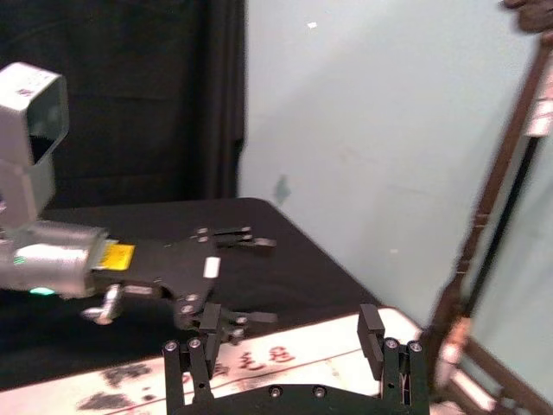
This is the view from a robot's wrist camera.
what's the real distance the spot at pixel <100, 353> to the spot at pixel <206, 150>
Just about 60.9 cm.
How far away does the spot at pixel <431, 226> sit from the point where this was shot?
41.4 cm.
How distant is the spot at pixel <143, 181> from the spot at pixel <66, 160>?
18.0 cm
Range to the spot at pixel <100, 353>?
Roughly 35.4 cm.
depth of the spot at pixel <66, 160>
Estimated at 76.2 cm.
